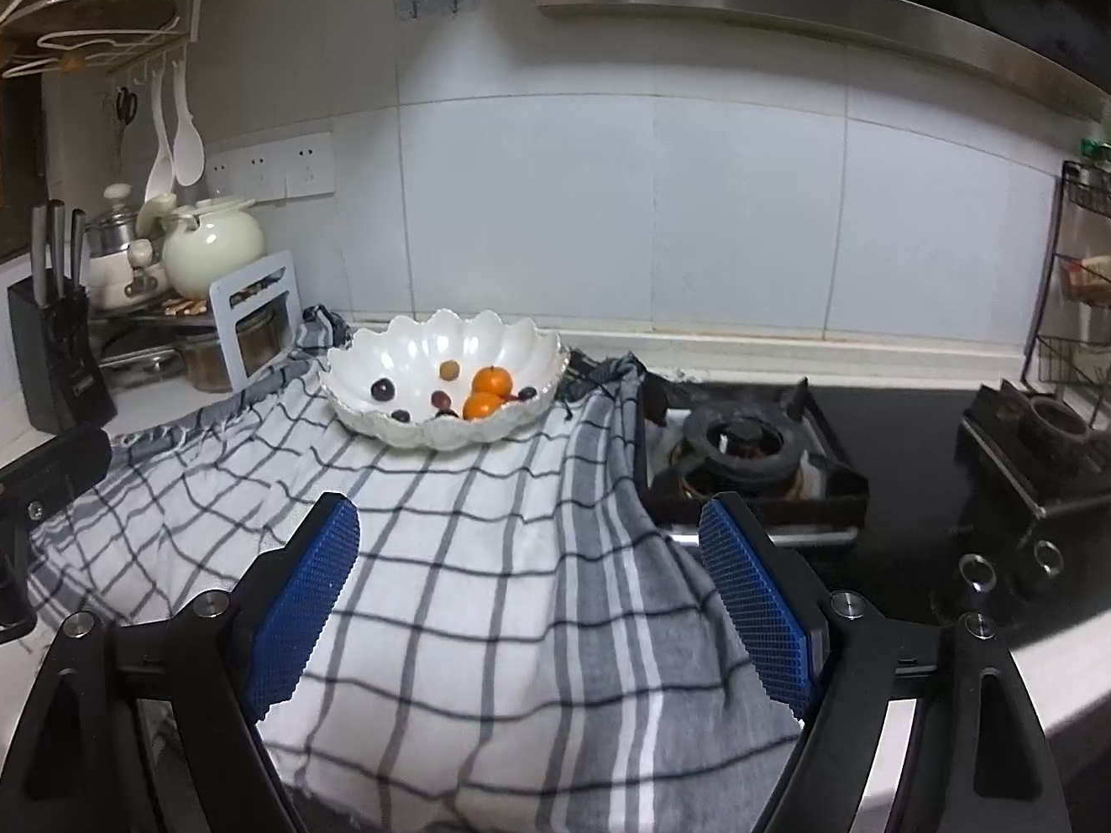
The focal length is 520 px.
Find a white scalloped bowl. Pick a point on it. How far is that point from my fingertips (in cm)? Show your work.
Where the fingertips would meet: at (533, 495), depth ≈ 12.9 cm
White scalloped bowl: at (406, 353), depth ≈ 67.3 cm
Forward = object depth - fingertip depth = 67.3 - 12.9 = 54.4 cm
Right of the fingertips ≈ -16.3 cm
Down from the fingertips ≈ -3.6 cm
Straight-line distance = √(forward² + right² + down²) = √(54.4² + (-16.3)² + (-3.6)²) = 56.9 cm
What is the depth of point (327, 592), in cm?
9.8
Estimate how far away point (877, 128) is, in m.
0.52
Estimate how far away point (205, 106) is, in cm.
65.2
